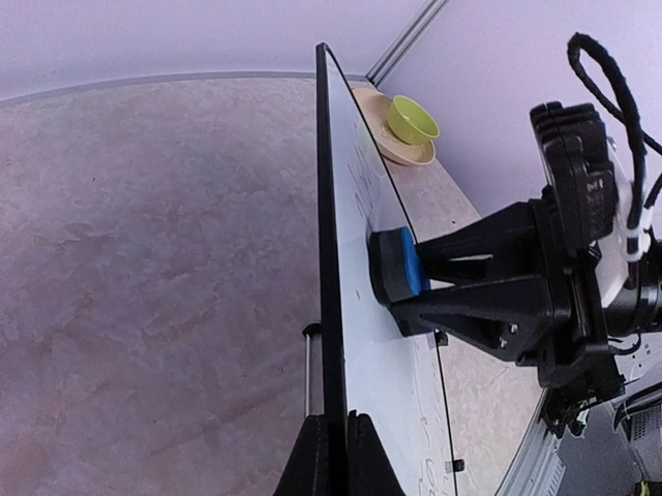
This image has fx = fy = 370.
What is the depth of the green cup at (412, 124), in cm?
68.4
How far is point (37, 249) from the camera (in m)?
0.248
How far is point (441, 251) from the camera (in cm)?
18.9
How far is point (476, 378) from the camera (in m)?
0.453
